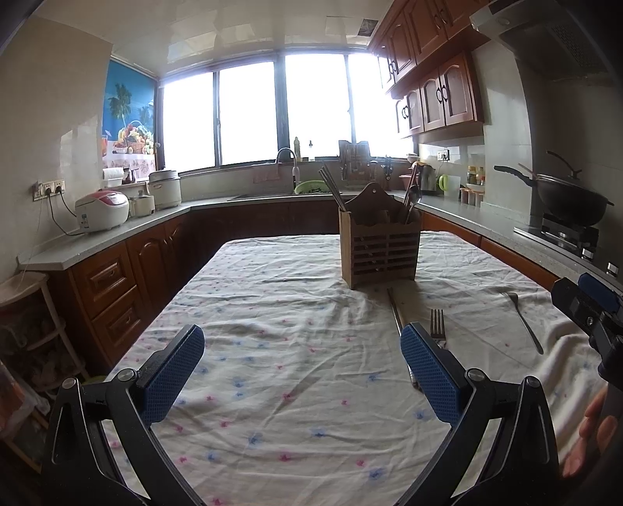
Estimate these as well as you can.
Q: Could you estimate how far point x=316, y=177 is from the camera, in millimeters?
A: about 1999 mm
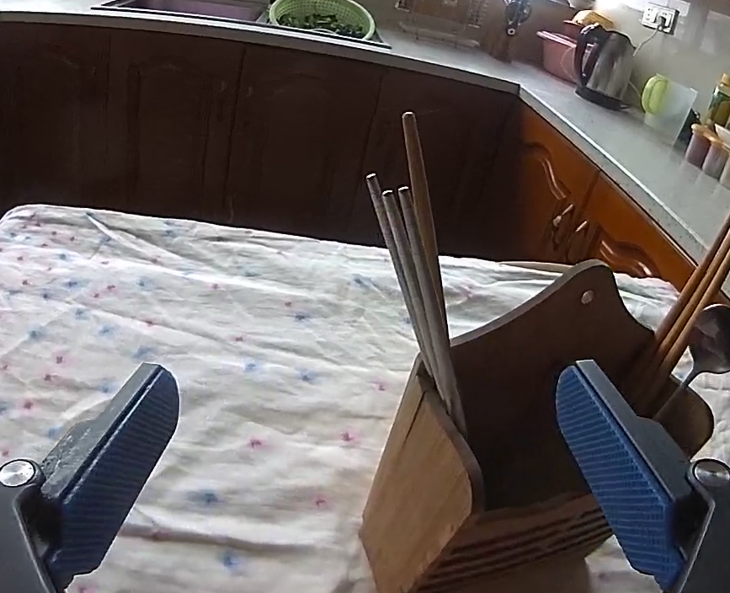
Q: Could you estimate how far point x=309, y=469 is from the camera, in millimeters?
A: about 309 mm
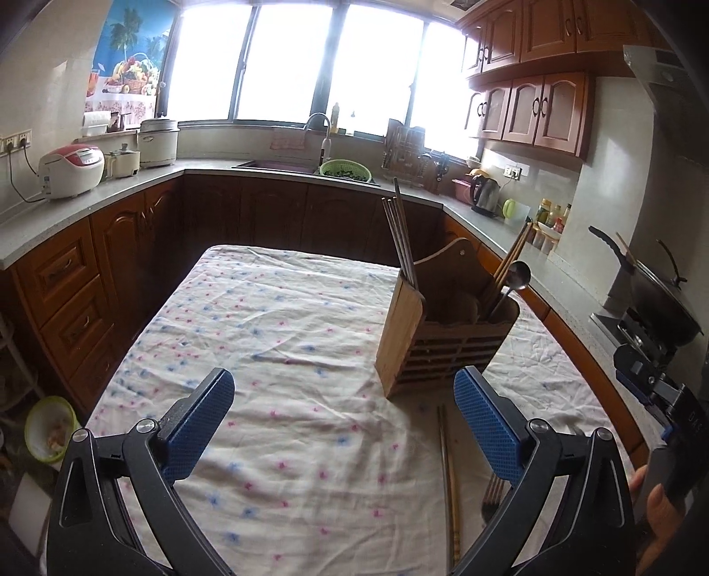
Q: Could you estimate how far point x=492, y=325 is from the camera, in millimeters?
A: about 277 mm
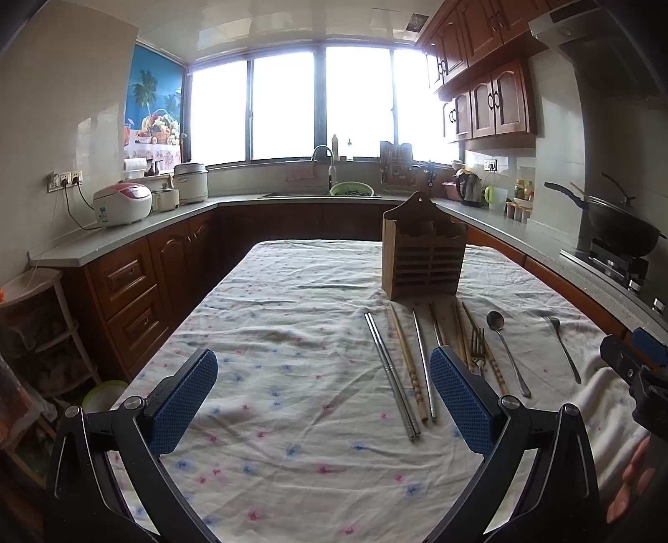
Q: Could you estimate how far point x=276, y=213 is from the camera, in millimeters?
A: about 1580 mm
